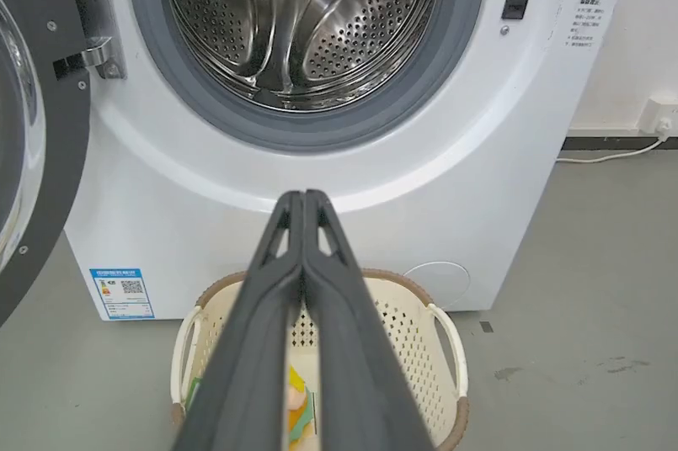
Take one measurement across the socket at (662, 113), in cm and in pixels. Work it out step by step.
Real size ≈ 10.2 cm
Endpoints: (656, 134), (669, 95)
Size in pixels = sqrt((669 - 656)^2 + (134 - 95)^2) = 41 px
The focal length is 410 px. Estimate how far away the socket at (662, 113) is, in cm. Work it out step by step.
Distance = focal length * real size / size in pixels = 410 * 10.2 / 41 = 102.0 cm
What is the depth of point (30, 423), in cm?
52.3
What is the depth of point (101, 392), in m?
0.56
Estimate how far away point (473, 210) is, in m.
0.52
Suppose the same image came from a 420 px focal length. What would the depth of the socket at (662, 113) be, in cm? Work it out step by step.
Distance = focal length * real size / size in pixels = 420 * 10.2 / 41 = 104.5 cm
